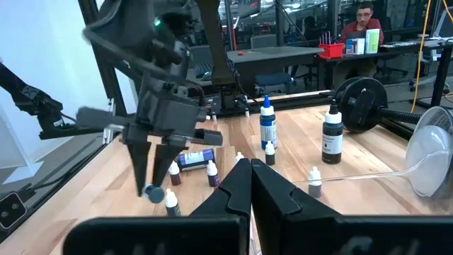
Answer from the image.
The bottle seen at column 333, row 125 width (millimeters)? 32 mm
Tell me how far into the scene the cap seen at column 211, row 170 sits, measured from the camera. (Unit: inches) 15.9 in
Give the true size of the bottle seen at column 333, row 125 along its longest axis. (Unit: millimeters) 121 mm
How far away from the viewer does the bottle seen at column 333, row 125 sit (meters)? 0.408 m
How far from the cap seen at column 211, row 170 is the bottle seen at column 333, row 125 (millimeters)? 229 mm
